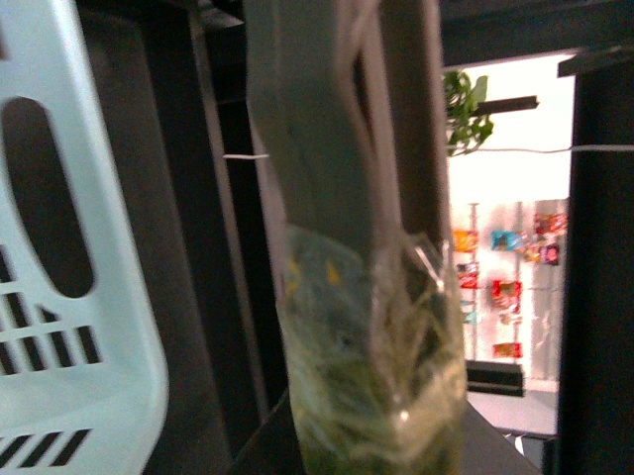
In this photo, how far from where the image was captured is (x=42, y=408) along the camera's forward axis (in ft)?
0.72

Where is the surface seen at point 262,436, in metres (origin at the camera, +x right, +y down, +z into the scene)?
(-0.010, 0.036, 0.072)

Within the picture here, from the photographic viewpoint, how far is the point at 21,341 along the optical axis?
0.23 metres

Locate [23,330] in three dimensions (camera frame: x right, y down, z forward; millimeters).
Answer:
(-168, 50, 224)

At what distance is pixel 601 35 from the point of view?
14.46 inches

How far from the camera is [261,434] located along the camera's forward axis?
73 millimetres

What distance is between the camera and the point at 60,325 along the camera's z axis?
225 millimetres

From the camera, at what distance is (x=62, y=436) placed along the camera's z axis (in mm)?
205

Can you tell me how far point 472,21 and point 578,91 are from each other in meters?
0.47

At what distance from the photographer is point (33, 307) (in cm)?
22.4

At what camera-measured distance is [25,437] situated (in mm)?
208

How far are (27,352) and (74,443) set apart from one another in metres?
0.06

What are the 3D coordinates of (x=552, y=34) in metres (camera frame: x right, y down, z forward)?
(0.225, -0.200, 0.374)

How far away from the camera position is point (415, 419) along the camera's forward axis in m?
0.07
